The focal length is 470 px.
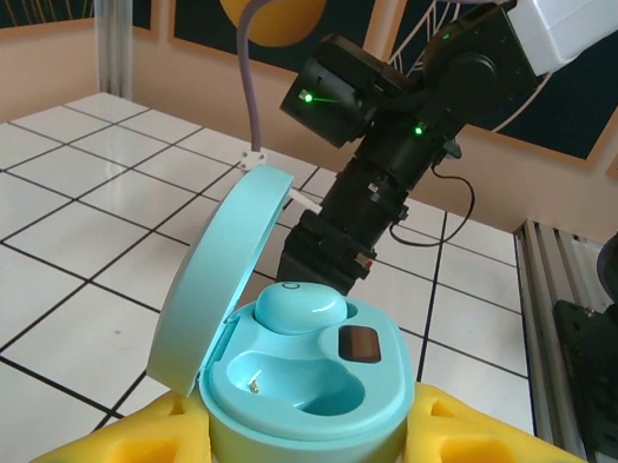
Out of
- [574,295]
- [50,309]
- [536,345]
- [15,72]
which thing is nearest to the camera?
[50,309]

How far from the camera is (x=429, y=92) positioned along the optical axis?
32.3 centimetres

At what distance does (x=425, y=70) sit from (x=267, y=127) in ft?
1.608

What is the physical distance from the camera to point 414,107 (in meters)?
0.334

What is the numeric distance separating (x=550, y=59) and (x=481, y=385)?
268mm

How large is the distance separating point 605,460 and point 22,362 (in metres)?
0.457

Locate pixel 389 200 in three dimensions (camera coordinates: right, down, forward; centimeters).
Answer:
(6.2, -2.4, 36.5)

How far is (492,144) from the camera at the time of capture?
695 millimetres

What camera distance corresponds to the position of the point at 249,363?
87mm

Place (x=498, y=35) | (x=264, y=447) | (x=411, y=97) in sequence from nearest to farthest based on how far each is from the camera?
(x=264, y=447), (x=498, y=35), (x=411, y=97)

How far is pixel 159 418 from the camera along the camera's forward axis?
7.3cm

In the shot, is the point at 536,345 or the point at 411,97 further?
the point at 536,345

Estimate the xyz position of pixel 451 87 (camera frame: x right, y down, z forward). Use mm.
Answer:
(94, -95, 313)

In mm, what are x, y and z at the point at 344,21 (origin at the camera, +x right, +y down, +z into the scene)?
(52, -303, 684)

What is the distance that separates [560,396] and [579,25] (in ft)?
1.008

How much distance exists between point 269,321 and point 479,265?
0.530 meters

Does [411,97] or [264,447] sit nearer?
[264,447]

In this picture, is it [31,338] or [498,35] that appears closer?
[498,35]

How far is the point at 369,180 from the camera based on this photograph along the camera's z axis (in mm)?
358

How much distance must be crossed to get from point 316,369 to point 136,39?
0.836m

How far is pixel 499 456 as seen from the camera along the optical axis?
0.068 meters

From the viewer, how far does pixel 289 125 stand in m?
0.775

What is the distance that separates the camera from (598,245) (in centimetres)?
70.4
